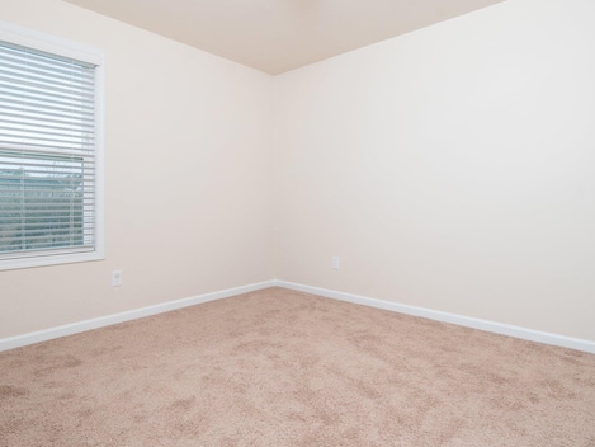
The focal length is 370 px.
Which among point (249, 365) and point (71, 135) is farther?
point (71, 135)

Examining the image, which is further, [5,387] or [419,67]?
[419,67]

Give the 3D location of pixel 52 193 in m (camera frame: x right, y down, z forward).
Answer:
(-1.83, -0.23, 2.76)

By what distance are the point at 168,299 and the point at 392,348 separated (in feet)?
6.63

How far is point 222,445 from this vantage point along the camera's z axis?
5.12 ft

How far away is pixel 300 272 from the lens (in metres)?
4.19

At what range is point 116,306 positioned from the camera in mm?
3075

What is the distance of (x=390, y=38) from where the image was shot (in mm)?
3318

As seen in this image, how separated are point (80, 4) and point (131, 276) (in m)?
2.14

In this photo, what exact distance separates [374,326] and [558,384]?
4.03ft

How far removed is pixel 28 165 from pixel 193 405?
2061 millimetres

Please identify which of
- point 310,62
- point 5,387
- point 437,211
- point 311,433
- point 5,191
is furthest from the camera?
point 310,62

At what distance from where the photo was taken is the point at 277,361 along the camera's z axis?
2.36m

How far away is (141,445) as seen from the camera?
1.56 meters

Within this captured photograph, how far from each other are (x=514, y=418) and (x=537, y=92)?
2124 mm

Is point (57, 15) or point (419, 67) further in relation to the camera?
point (419, 67)

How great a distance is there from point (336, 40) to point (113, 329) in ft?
10.2

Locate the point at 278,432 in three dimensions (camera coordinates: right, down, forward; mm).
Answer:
(-82, 891, 1646)

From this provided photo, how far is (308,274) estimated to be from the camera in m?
4.11

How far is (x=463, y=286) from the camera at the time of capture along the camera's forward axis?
3.02m

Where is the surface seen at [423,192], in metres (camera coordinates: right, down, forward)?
(1.08, -0.27, 3.21)

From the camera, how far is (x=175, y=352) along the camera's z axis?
2.50 m

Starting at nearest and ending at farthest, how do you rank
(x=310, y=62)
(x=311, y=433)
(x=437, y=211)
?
(x=311, y=433), (x=437, y=211), (x=310, y=62)
